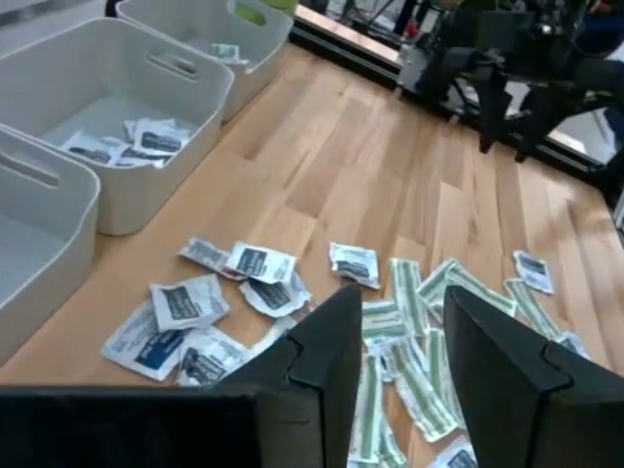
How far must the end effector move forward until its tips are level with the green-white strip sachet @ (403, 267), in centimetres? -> 30.4 centimetres more.
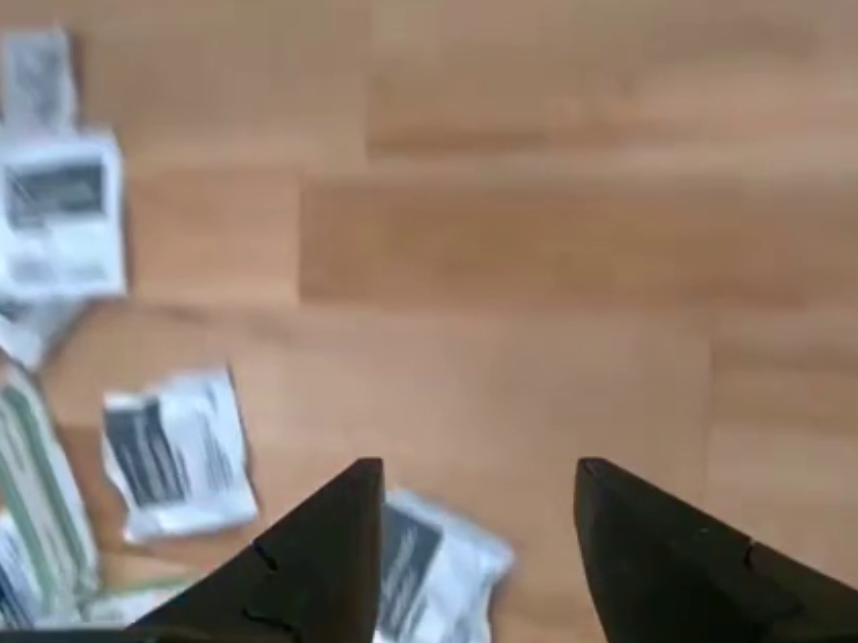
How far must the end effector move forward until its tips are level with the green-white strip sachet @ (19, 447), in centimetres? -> 11.8 centimetres more.
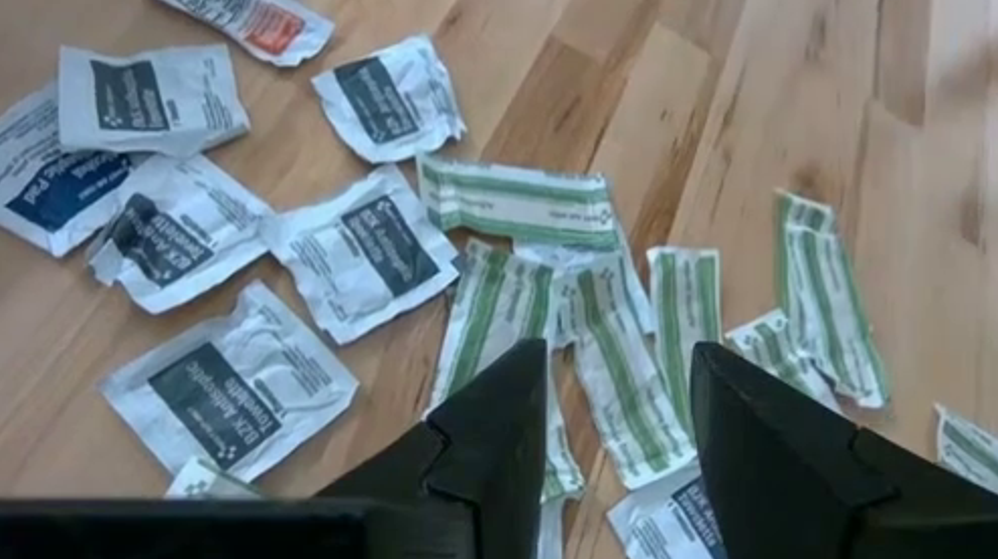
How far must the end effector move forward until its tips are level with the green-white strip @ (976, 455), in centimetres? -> 15.7 centimetres more.
